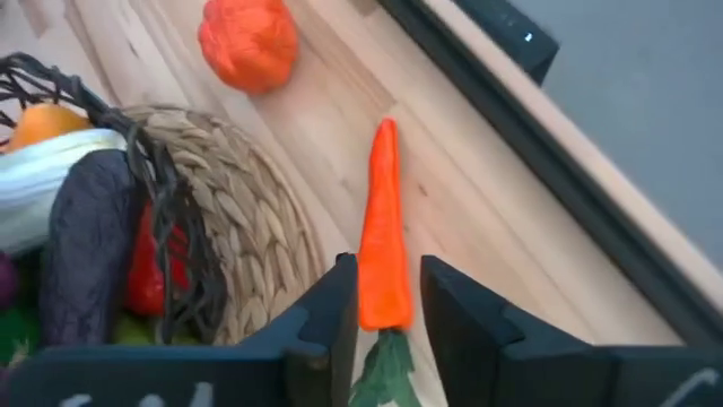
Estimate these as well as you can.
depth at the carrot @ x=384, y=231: 26 cm.
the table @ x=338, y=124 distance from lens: 29 cm.
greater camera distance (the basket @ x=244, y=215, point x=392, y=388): The basket @ x=244, y=215.
